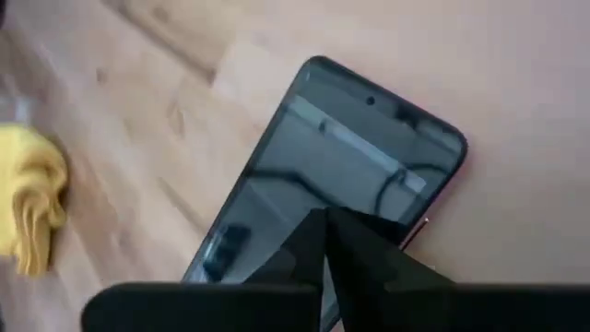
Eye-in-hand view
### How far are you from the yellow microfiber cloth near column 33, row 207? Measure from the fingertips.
27.2 centimeters.

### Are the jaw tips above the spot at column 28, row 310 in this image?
Yes.

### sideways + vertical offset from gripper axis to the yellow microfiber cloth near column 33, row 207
23.3 centimeters left / 6.4 centimeters down.

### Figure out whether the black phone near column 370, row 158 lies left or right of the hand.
Right.

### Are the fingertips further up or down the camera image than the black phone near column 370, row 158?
Down.

